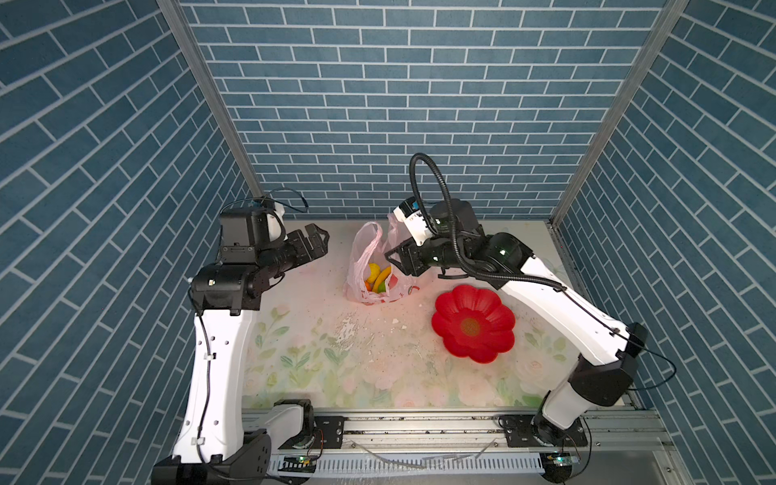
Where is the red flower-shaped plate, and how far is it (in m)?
(473, 323), 0.947 m
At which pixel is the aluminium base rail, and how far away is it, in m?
(479, 446), 0.744 m
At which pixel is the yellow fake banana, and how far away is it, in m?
(374, 276), 1.011 m
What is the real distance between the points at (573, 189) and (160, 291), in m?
1.337
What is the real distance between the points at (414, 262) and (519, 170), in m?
0.724
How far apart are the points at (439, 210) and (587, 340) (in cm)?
29.6
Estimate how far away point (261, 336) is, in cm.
91.5
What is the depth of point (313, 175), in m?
1.100
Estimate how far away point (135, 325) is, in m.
0.626
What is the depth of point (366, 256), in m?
0.701
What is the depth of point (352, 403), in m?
0.802
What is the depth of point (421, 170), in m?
1.082
